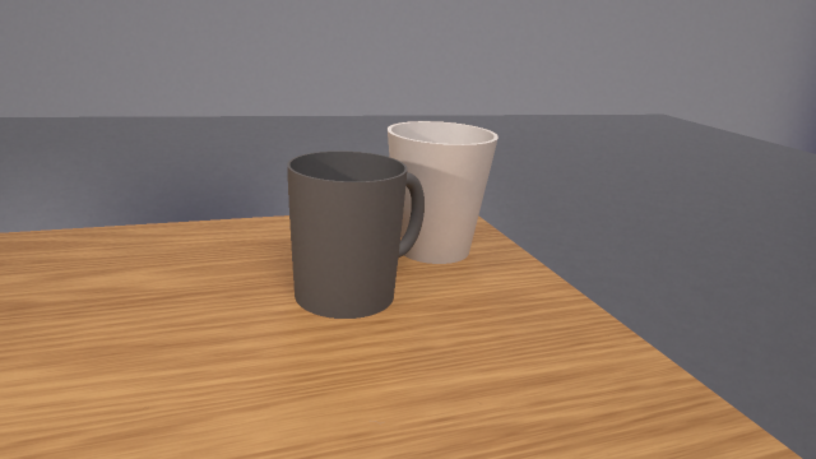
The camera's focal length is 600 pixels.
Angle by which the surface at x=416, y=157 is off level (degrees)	82
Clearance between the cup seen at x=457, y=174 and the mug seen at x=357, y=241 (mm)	11
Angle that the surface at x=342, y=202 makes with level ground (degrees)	88
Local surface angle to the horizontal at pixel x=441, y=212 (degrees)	82
